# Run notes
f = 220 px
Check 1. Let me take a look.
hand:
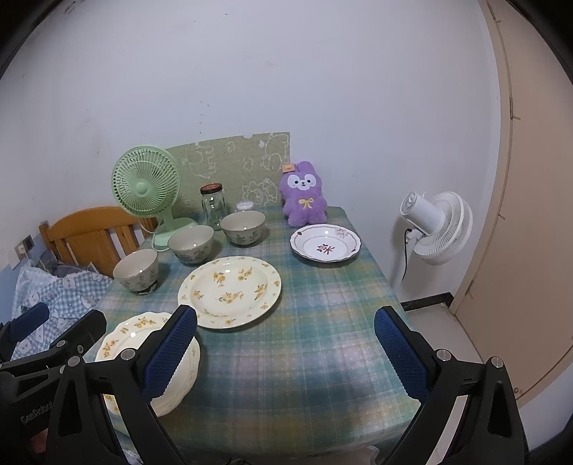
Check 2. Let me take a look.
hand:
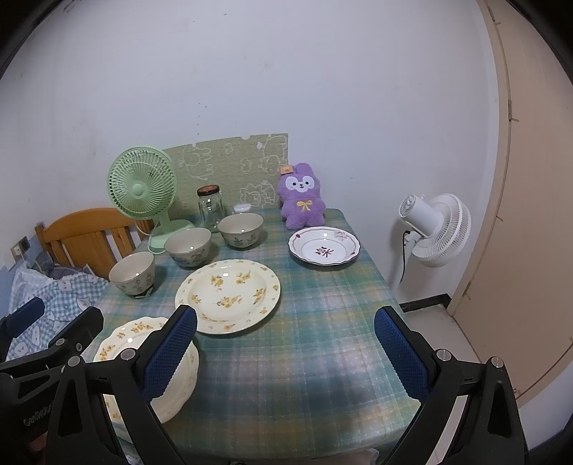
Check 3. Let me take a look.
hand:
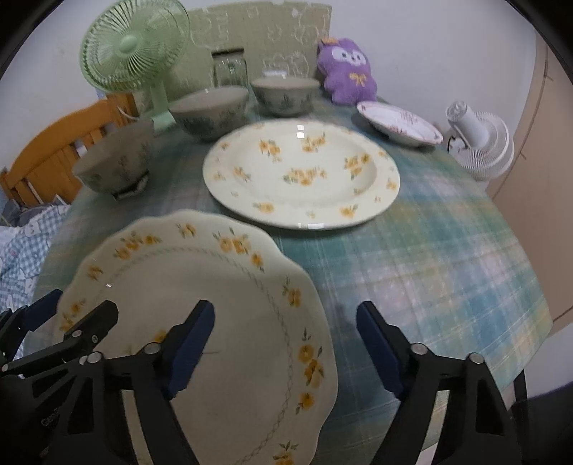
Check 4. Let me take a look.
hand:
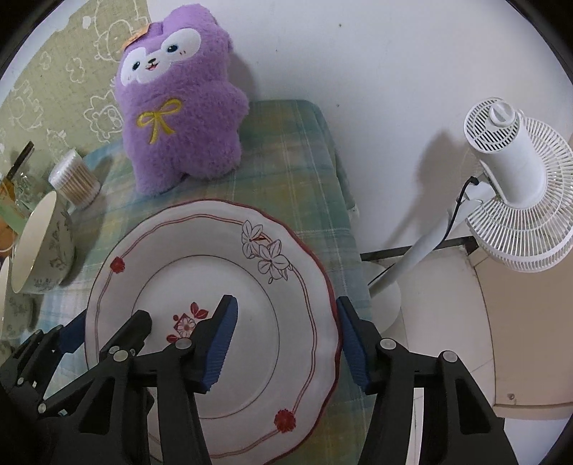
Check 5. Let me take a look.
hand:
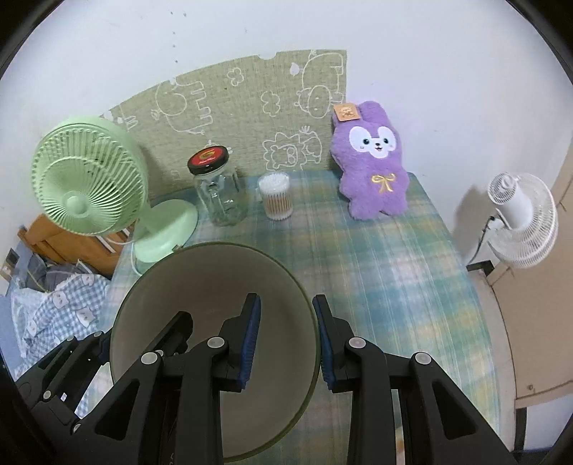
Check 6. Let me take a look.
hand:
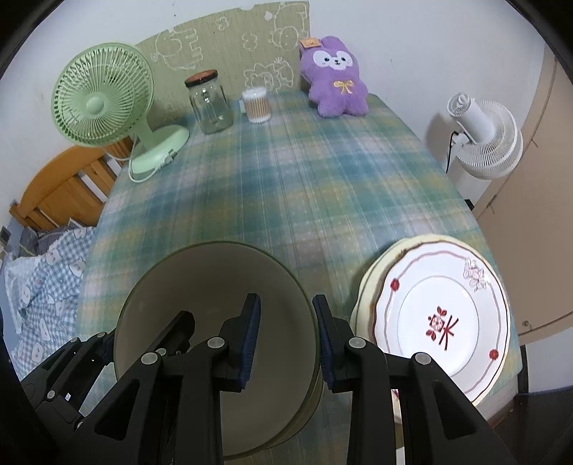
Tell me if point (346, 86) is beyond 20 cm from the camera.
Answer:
Yep.
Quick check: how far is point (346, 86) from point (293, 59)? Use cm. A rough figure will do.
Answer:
17 cm.
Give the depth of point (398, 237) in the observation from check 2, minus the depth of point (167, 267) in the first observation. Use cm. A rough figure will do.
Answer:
36 cm.
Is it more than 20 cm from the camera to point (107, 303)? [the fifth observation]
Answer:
Yep.
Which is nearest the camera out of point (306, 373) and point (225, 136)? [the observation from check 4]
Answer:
Point (306, 373).
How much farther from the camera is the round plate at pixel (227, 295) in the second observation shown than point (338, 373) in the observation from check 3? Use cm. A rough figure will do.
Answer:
30 cm.
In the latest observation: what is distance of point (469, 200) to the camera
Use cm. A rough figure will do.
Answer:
99 cm.
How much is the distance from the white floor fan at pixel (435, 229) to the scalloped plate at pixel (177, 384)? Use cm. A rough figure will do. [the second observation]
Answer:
82 cm.
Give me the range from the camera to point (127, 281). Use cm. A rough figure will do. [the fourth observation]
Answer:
13 cm.
